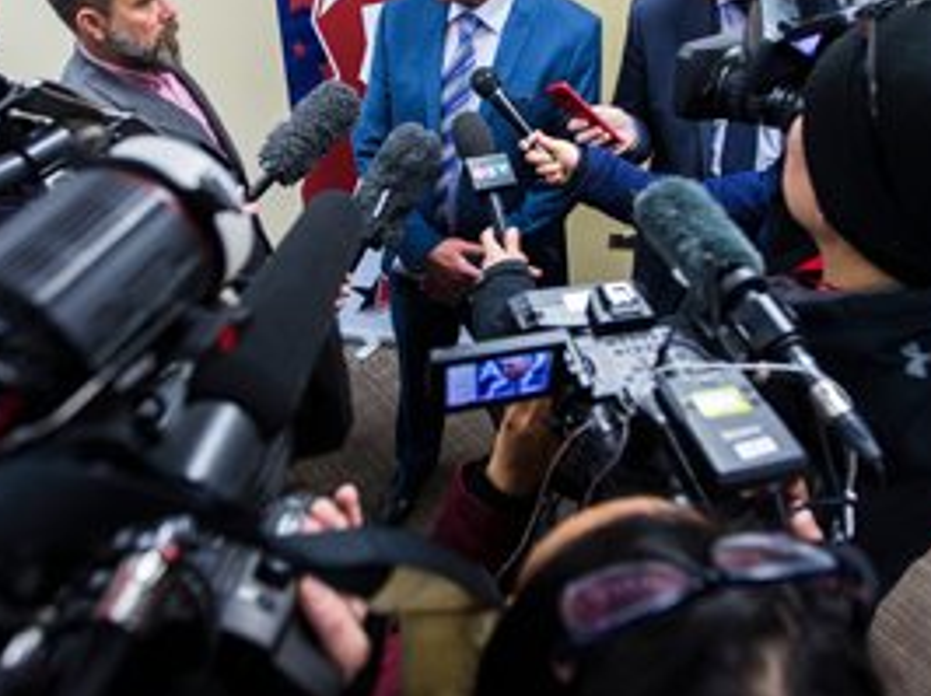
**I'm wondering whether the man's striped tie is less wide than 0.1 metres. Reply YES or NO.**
YES

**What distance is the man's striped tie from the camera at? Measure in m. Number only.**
1.97

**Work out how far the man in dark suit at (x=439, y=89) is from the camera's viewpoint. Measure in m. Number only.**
1.95

